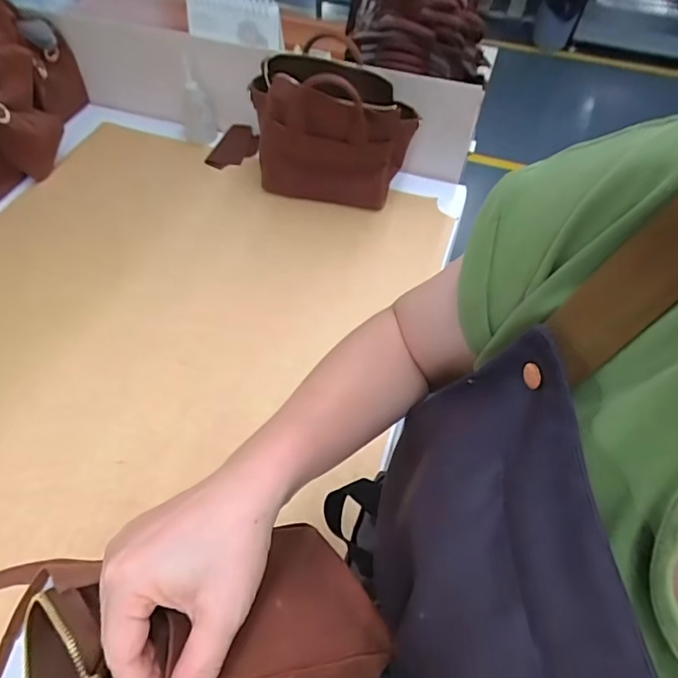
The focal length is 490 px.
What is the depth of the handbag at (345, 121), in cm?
85.1
